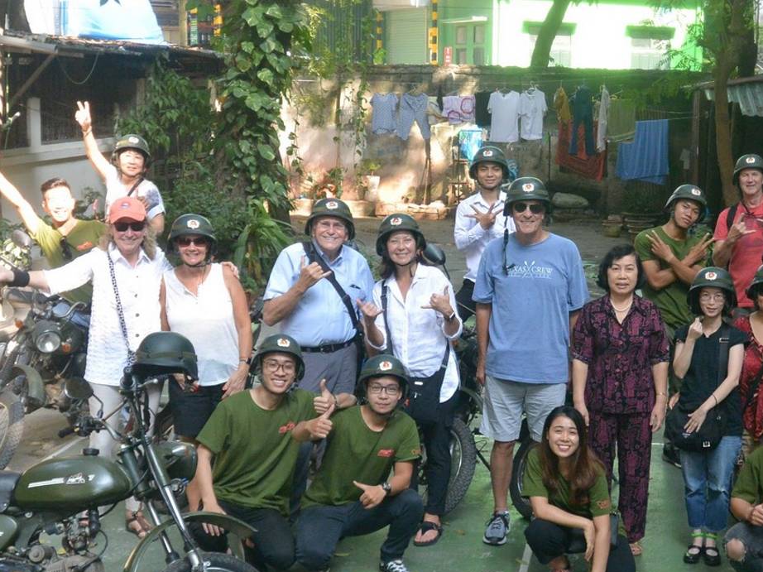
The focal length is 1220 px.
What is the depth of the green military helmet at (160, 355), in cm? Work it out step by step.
Edges: (130, 365), (197, 365)
Physical span ≈ 29.1 cm
Span in pixels = 197 - 130 = 67 px
Depth = focal length * physical span / span in pixels = 1220 * 29.1 / 67 = 529.9 cm
